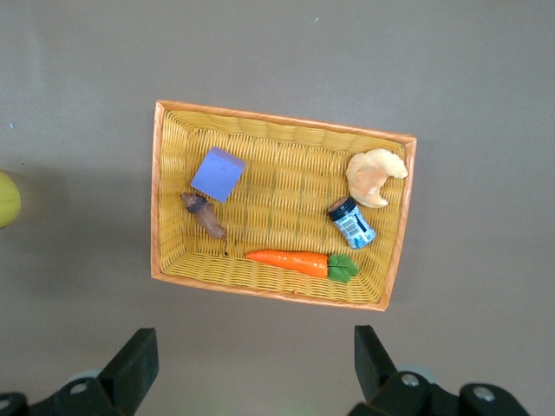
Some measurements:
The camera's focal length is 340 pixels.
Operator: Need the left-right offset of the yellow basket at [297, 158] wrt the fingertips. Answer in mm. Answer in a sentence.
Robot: The left/right gap between the gripper fingers and the yellow basket at [297, 158] measures 45 mm right.
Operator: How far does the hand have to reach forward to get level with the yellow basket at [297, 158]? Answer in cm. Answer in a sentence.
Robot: To be level with the yellow basket at [297, 158], the gripper must still advance 41.1 cm.
